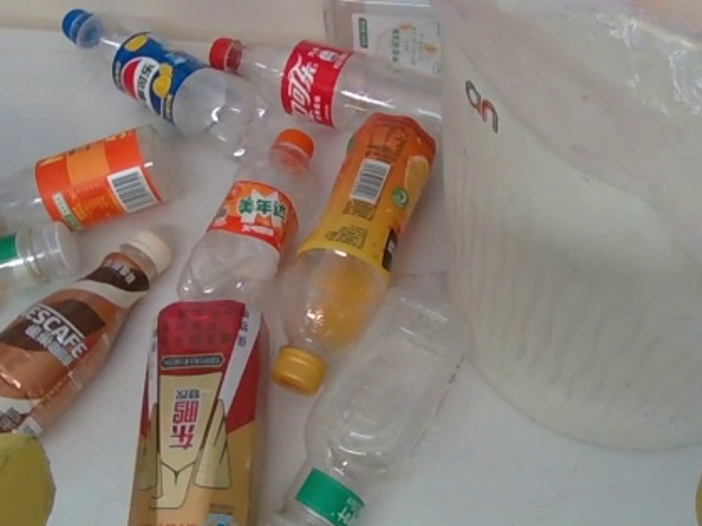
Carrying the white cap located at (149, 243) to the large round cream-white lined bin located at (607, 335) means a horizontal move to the right in the frame.
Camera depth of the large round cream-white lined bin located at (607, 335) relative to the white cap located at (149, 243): closer.
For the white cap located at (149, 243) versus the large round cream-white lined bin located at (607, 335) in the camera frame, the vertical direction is up.
